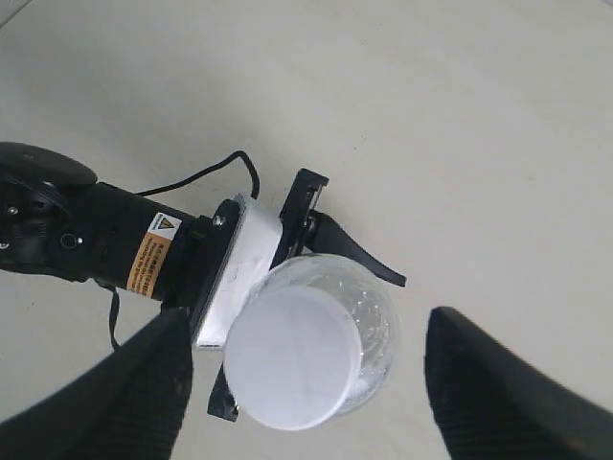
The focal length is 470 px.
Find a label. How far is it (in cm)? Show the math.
Position in the image: (158, 239)
Opposite edges: (137, 292), (168, 215)
Apparent size = √((168 - 137)² + (292 - 215)²) = 83 px
True size ≈ 4.7 cm
Depth = focal length × true size / apparent size = 470 × 4.7 / 83 = 26.6 cm
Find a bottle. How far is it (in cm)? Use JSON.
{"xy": [309, 350], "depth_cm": 12.3}
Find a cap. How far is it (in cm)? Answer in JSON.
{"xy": [292, 359], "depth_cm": 12.3}
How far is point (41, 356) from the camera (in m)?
0.425
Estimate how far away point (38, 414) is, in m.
0.073
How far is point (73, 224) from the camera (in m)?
0.266
